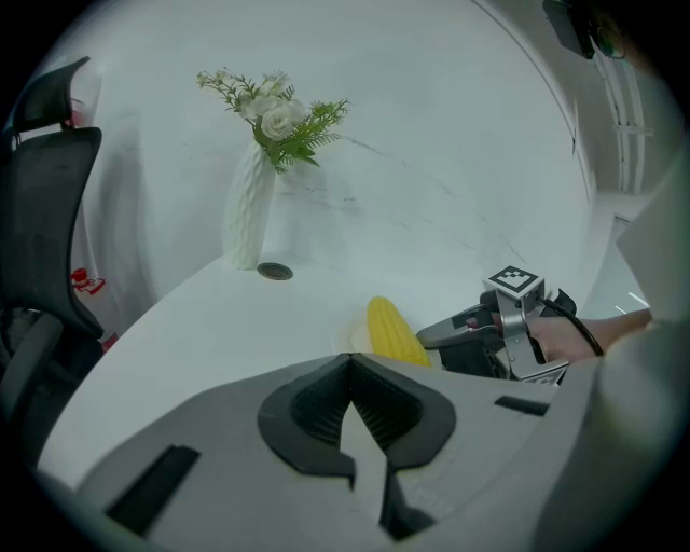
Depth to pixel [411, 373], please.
Roughly 7.6 centimeters.
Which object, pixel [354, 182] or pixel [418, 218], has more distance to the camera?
Pixel [418, 218].
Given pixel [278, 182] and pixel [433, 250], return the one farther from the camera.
Pixel [433, 250].
